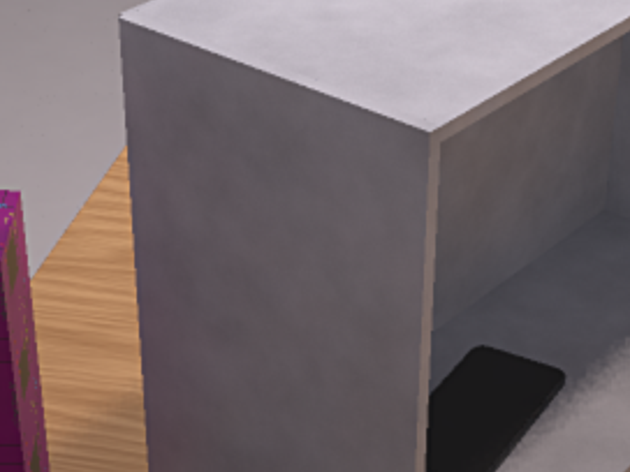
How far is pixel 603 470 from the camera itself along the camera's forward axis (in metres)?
1.027

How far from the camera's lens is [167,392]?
0.915m

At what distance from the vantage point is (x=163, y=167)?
0.843 m

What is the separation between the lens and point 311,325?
2.685 feet

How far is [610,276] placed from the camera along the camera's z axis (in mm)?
1223

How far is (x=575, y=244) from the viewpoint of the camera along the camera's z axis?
1.262 m

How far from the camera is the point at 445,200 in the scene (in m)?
1.114

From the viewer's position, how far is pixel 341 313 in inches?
31.54
